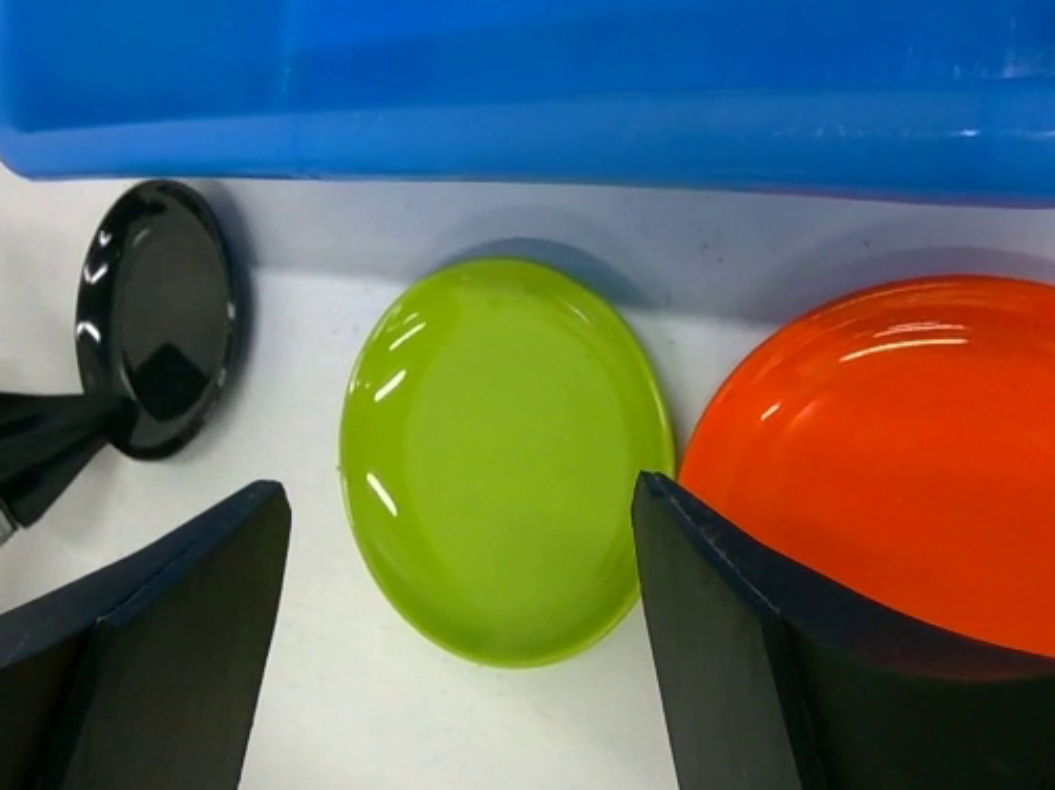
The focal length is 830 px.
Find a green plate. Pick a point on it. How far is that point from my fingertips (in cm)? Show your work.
Where the fingertips would meet: pixel (459, 494), depth: about 14.9 cm
Green plate: pixel (506, 422), depth: about 31.5 cm
Forward = object depth - fingertip depth = 31.5 - 14.9 = 16.6 cm
Right of the fingertips: about 1.2 cm
Down from the fingertips: about -0.6 cm
Distance = sqrt(forward^2 + right^2 + down^2) = sqrt(16.6^2 + 1.2^2 + (-0.6)^2) = 16.7 cm
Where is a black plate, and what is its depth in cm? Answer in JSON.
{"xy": [156, 317], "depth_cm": 45.6}
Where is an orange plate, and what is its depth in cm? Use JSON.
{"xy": [938, 443], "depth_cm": 22.7}
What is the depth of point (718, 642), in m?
0.10
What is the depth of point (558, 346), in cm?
29.9
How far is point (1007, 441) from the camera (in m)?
0.22
